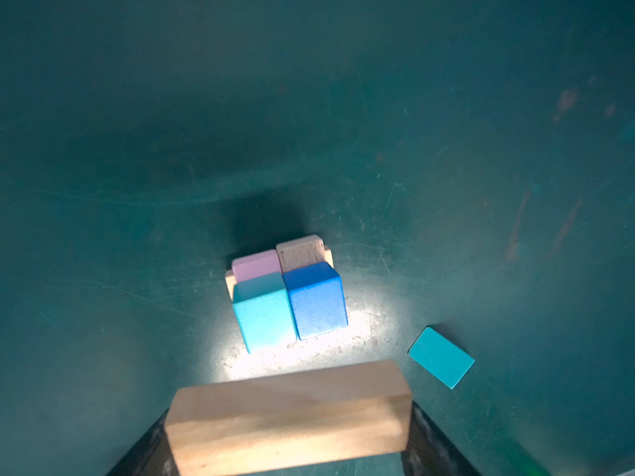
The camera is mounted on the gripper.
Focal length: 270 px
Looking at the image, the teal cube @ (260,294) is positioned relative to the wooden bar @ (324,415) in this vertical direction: up.
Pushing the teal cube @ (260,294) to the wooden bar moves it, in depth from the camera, closer
